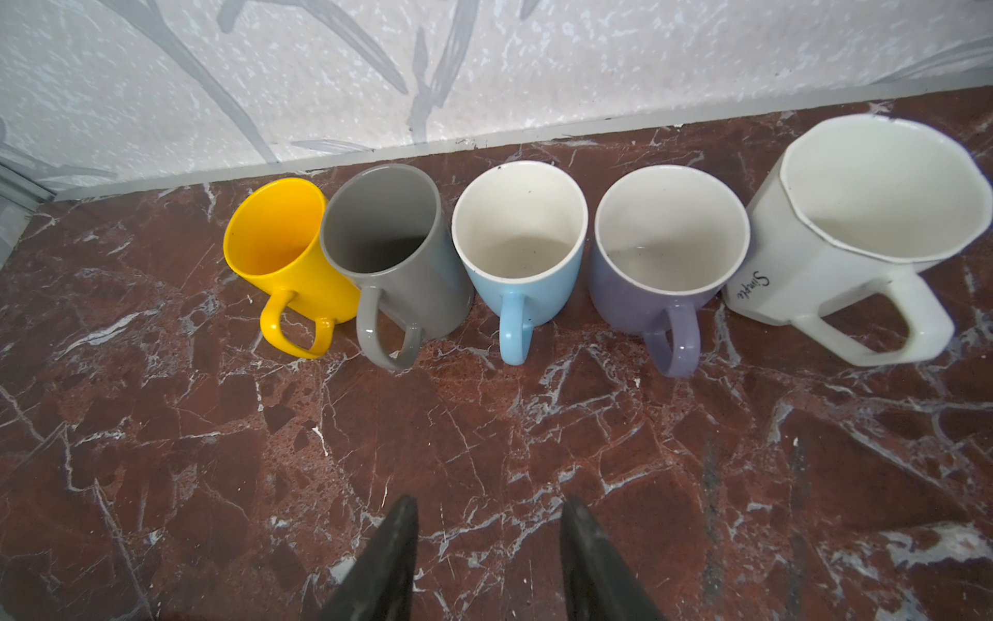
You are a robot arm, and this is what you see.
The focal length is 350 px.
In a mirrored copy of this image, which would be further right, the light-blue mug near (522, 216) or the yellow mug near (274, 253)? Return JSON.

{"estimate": "the yellow mug"}

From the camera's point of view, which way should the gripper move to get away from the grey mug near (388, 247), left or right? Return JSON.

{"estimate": "right"}

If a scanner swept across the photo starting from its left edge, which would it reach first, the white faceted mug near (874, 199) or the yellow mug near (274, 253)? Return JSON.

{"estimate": "the yellow mug"}

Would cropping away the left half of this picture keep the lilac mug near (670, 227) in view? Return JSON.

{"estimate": "yes"}

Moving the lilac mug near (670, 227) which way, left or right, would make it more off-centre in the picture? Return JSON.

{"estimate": "right"}

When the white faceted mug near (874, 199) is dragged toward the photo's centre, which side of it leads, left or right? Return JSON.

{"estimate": "left"}

